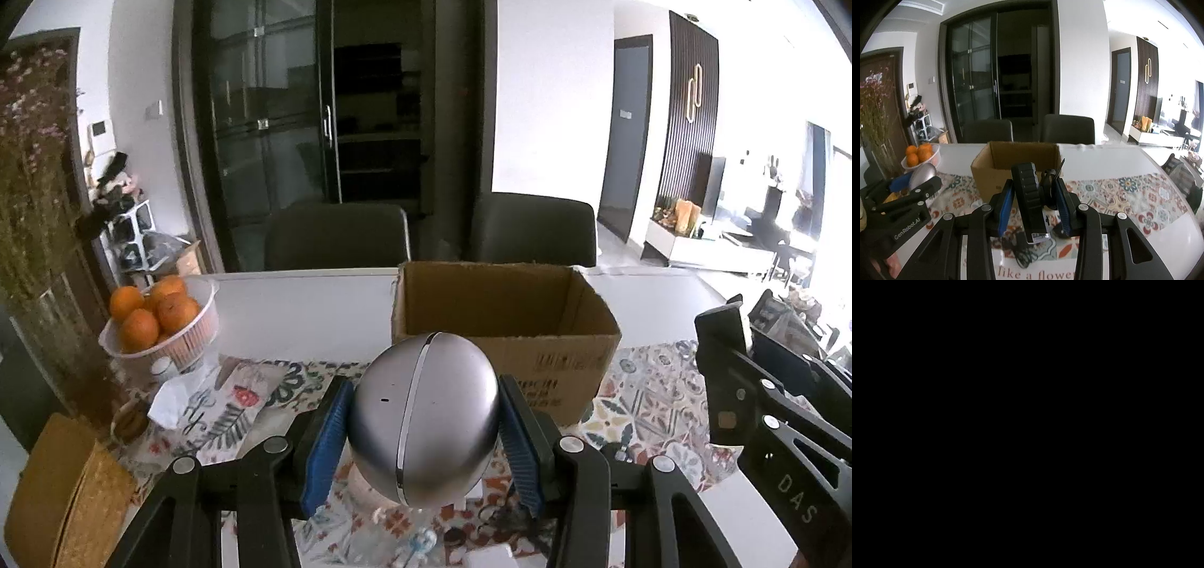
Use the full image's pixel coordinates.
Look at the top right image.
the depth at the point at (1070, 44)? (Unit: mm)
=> Close to 1074 millimetres.
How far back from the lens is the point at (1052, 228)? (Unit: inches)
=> It's 12.4 inches away.
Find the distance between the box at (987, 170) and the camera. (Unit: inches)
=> About 12.3 inches.
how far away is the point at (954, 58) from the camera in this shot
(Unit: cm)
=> Its depth is about 123.4 centimetres.
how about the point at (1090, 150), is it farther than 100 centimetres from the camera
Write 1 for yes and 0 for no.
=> 0
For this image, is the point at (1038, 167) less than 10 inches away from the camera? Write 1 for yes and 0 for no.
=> 0
